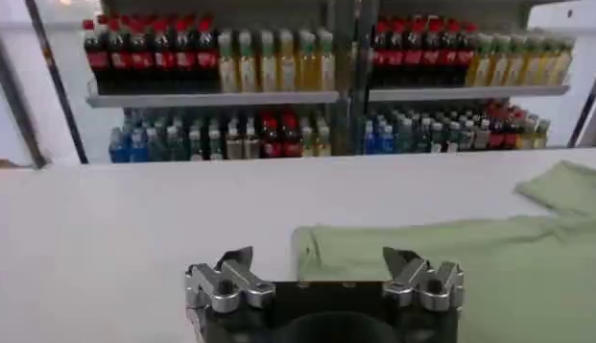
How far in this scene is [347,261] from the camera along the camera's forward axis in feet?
1.04

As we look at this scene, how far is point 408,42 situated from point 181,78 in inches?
33.40

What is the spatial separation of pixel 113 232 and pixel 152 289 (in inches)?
4.28

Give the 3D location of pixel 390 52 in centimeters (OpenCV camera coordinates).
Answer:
(34.5, -44.6, 118.4)

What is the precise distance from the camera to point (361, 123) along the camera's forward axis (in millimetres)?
1204

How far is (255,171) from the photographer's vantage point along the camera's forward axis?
48.4 centimetres

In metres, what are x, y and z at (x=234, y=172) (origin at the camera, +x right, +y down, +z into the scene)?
(-0.095, 0.001, 0.479)

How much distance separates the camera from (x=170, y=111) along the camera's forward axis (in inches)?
53.84

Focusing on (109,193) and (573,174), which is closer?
(109,193)

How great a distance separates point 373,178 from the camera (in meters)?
0.47

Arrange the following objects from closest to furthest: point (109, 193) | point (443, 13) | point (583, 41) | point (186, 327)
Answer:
1. point (186, 327)
2. point (109, 193)
3. point (443, 13)
4. point (583, 41)

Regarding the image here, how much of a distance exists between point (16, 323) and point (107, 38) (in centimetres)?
105.6

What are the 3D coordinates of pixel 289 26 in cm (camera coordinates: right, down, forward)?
(-3.8, -62.9, 137.8)

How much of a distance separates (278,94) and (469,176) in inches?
32.03

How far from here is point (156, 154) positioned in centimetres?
120.4

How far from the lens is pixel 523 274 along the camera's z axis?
0.30m

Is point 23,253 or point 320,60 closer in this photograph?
point 23,253

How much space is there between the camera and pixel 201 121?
1333mm

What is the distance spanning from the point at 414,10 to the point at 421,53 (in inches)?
13.21

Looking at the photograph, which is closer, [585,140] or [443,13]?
[585,140]

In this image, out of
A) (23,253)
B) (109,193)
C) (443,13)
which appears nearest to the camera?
(23,253)

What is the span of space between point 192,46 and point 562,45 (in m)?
1.43

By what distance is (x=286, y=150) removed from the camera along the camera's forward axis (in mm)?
1270
